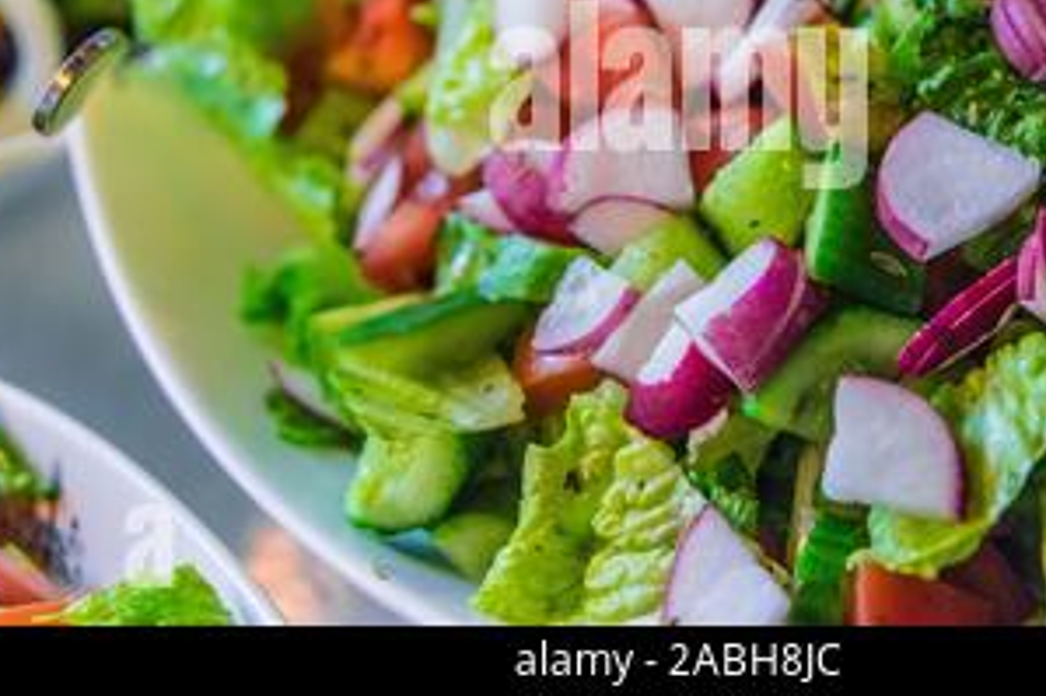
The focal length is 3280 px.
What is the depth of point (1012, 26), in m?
0.601
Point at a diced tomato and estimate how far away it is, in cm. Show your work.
Location: (914, 603)
Edge pixels: (851, 592), (995, 613)
Size in the image = √((995 - 851)² + (613 - 592)²) = 146 px
Actual size ≈ 2.4 cm
Distance = focal length · actual size / size in the image = 3280 · 2.4 / 146 = 53.9 cm
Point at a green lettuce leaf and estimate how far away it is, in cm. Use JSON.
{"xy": [995, 445], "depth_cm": 55.9}
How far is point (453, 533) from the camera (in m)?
0.611
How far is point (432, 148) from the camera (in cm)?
67.3
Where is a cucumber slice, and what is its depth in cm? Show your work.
Location: (827, 365)
Edge pixels: (757, 421), (897, 316)
Size in the image = √((897 - 757)² + (421 - 316)²) = 175 px
Actual size ≈ 3.1 cm
Distance = focal length · actual size / size in the image = 3280 · 3.1 / 175 = 58.1 cm
